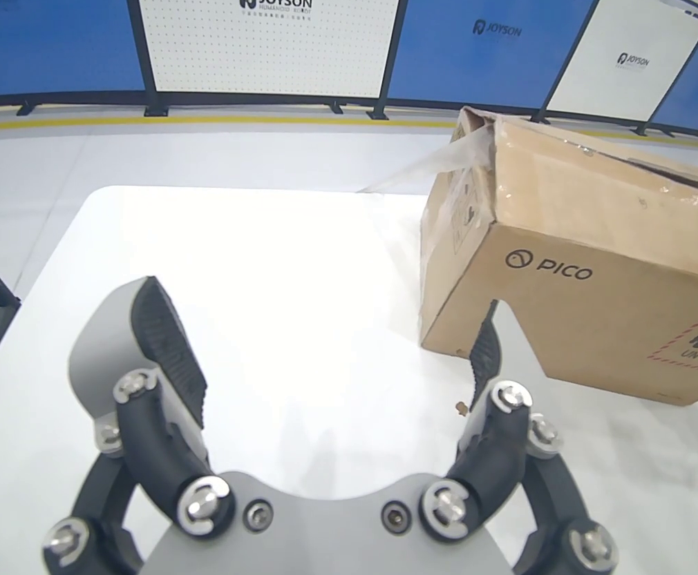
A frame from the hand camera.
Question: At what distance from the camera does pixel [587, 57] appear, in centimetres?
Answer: 241.5cm

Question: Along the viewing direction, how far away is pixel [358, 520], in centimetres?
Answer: 5.7cm

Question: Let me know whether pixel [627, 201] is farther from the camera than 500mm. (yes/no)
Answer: no

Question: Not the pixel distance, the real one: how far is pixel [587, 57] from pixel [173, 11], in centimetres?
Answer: 283.4cm

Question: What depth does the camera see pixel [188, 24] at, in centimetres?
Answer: 163.8cm

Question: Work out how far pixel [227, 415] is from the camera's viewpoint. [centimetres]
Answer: 27.2cm

